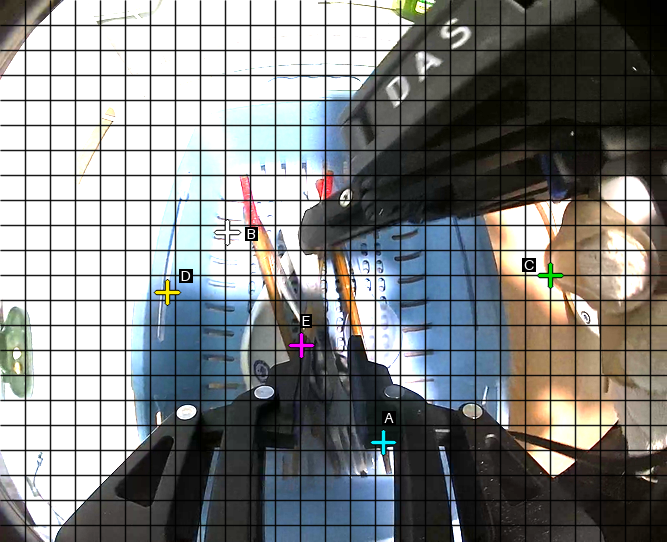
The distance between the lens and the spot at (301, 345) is 0.106 m.
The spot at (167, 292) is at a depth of 0.131 m.
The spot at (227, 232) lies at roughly 0.189 m from the camera.
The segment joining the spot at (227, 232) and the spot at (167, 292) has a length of 0.075 m.
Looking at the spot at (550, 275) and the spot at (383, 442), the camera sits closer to the spot at (383, 442).
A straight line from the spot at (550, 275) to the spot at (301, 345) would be 0.229 m long.
